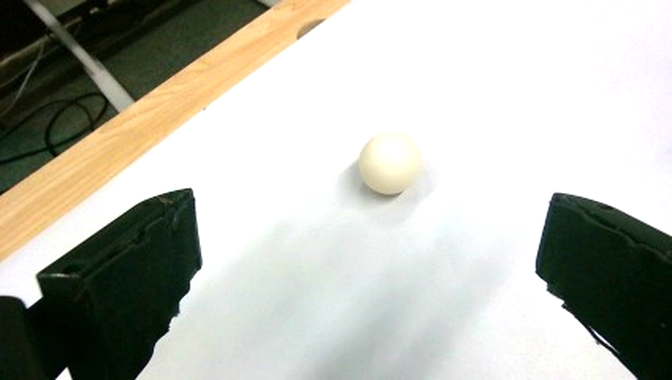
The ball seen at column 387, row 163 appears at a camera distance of 21 cm.
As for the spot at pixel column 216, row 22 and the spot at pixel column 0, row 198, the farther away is the spot at pixel column 216, row 22.
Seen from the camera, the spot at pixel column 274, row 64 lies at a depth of 32 cm.
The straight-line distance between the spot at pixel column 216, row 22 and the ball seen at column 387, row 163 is 163 cm.
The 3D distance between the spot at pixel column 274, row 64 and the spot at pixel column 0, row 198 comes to 28 cm.
